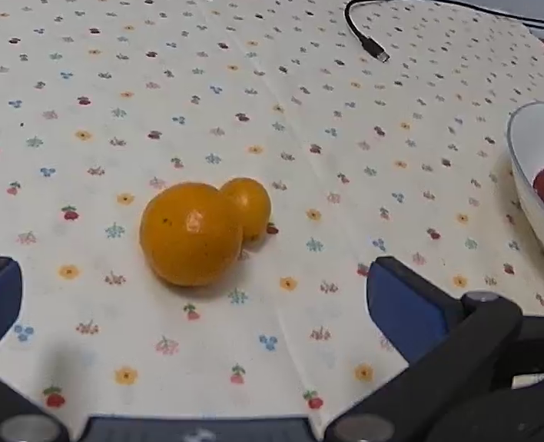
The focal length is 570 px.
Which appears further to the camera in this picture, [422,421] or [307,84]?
[307,84]

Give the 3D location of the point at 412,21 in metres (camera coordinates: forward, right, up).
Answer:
(0.522, 0.142, 0.189)

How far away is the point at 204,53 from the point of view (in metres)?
0.36

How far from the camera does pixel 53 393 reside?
17.1cm

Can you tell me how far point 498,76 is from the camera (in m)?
0.48

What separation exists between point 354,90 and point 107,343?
0.835ft

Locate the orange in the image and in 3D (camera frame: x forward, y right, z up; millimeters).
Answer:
[190,243], at (203, -29, -8)

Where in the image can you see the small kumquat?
(248,207)

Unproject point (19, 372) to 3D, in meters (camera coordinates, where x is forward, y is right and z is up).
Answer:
(0.172, -0.081, -0.053)

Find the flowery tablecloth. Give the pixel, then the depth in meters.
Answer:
[51,91], 0.289 meters

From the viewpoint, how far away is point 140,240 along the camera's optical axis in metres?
0.21

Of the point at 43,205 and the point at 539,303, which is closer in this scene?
the point at 43,205

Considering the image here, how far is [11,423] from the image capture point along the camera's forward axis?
0.06 metres

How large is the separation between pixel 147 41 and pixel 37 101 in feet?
0.34

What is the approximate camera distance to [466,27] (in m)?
0.55

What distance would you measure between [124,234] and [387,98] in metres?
0.22

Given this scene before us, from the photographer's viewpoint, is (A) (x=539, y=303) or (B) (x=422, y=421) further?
(A) (x=539, y=303)

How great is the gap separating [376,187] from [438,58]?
222mm

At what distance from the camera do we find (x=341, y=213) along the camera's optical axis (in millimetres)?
279

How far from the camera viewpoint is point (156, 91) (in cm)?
31.4
